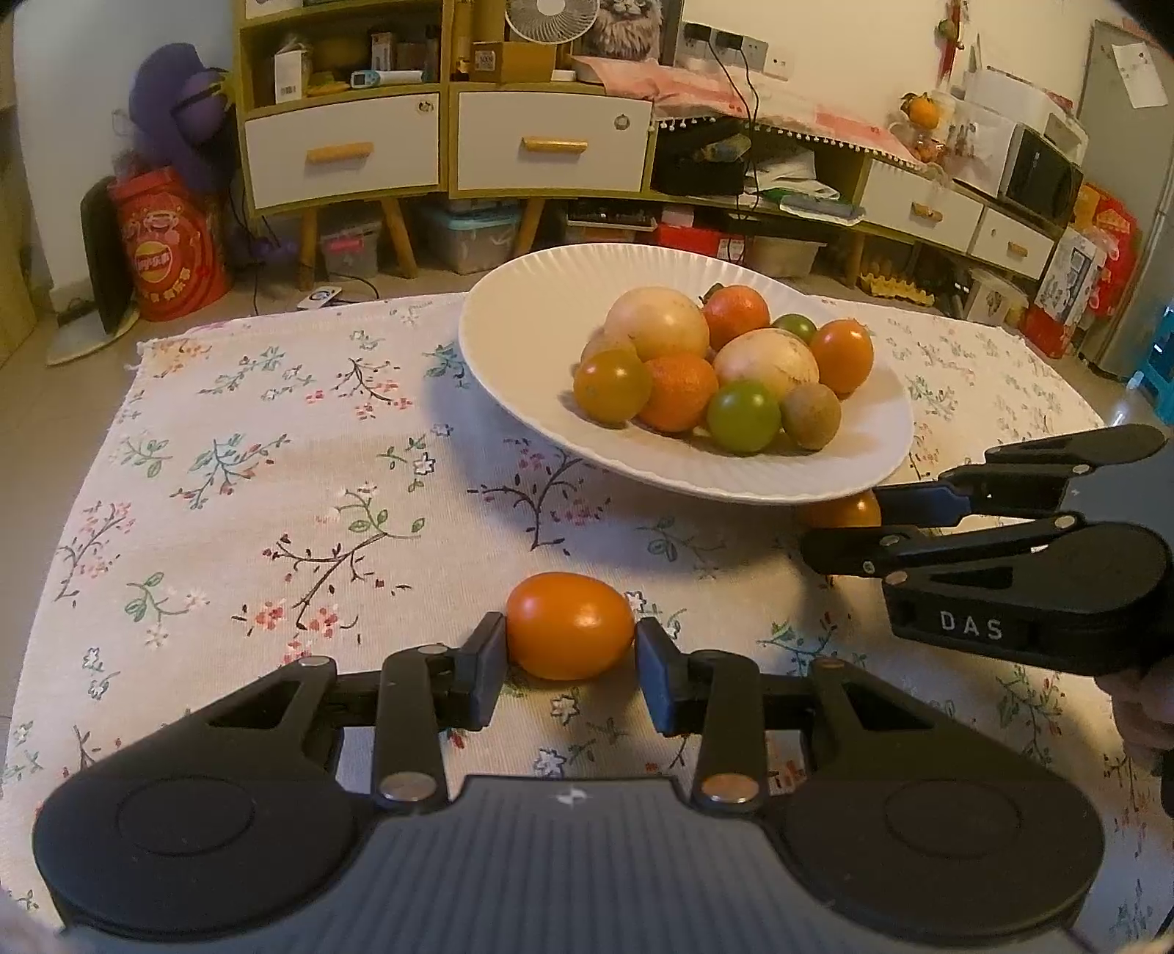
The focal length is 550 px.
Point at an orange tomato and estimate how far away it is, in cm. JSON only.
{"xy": [569, 624], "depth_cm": 14.1}
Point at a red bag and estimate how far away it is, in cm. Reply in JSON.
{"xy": [166, 243], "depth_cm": 78.6}
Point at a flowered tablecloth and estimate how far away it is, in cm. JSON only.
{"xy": [257, 478], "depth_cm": 19.7}
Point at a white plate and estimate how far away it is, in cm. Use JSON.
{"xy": [529, 368], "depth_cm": 22.1}
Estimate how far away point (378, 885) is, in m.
0.043
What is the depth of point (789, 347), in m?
0.214
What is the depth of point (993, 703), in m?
0.154
